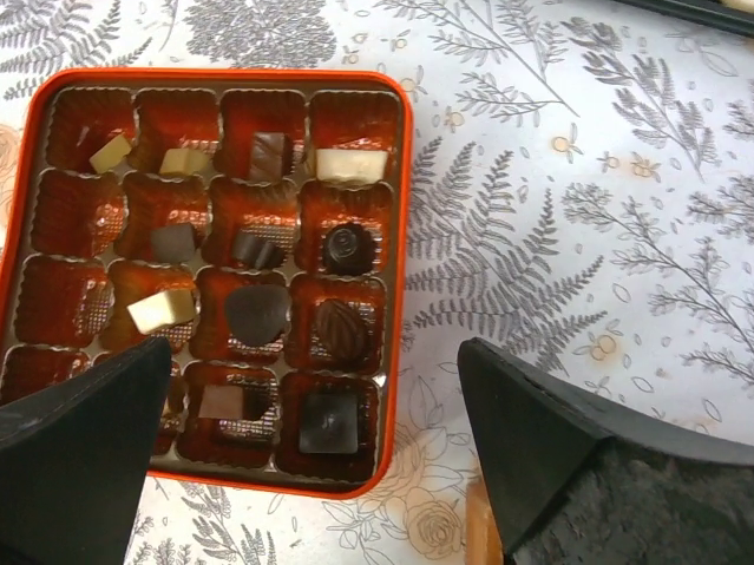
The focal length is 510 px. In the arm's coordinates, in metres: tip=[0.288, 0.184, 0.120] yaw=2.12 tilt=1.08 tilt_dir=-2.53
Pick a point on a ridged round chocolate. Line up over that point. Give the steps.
Ridged round chocolate: pixel (341, 328)
Going straight down, the gripper lands at: (341, 366)
Gap right in the picture ≈ 0.001 m
Gap up in the picture ≈ 0.018 m
Picture right, in the arm's axes = (cos(yaw), sin(yaw)) = (cos(2.12), sin(2.12)) = (-0.522, 0.853)
Picture up, in the arm's axes = (-sin(yaw), cos(yaw)) = (-0.853, -0.522)
Move = gap right * picture right + gap up * picture up = 0.001 * (-0.522, 0.853) + 0.018 * (-0.853, -0.522) = (-0.016, -0.009) m
Goal = tip + move = (0.288, 0.184) + (-0.016, -0.009) = (0.272, 0.175) m
Distance to move = sqrt((-0.016)^2 + (-0.009)^2) = 0.018 m
Lined up to begin with (within 0.02 m)? 0.018 < 0.02, so yes
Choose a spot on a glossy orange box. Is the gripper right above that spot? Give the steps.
Glossy orange box: pixel (80, 269)
Going straight down, the gripper lands at: (341, 366)
Gap right in the picture ≈ -0.133 m
Gap up in the picture ≈ 0.051 m
Picture right, in the arm's axes = (cos(yaw), sin(yaw)) = (cos(2.12), sin(2.12)) = (-0.522, 0.853)
Picture up, in the arm's axes = (-sin(yaw), cos(yaw)) = (-0.853, -0.522)
Move = gap right * picture right + gap up * picture up = -0.133 * (-0.522, 0.853) + 0.051 * (-0.853, -0.522) = (0.026, -0.140) m
Goal = tip + move = (0.288, 0.184) + (0.026, -0.140) = (0.314, 0.044) m
Distance to move = sqrt(0.026^2 + (-0.140)^2) = 0.142 m
Lined up (within 0.02 m)? 0.142 >= 0.02, so no
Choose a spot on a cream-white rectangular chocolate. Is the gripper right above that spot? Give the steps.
Cream-white rectangular chocolate: pixel (343, 166)
Going straight down, the gripper lands at: (341, 366)
Gap right in the picture ≈ 0.004 m
Gap up in the picture ≈ 0.097 m
Picture right, in the arm's axes = (cos(yaw), sin(yaw)) = (cos(2.12), sin(2.12)) = (-0.522, 0.853)
Picture up, in the arm's axes = (-sin(yaw), cos(yaw)) = (-0.853, -0.522)
Move = gap right * picture right + gap up * picture up = 0.004 * (-0.522, 0.853) + 0.097 * (-0.853, -0.522) = (-0.085, -0.047) m
Goal = tip + move = (0.288, 0.184) + (-0.085, -0.047) = (0.203, 0.137) m
Distance to move = sqrt((-0.085)^2 + (-0.047)^2) = 0.097 m
Lined up (within 0.02 m)? 0.097 >= 0.02, so no
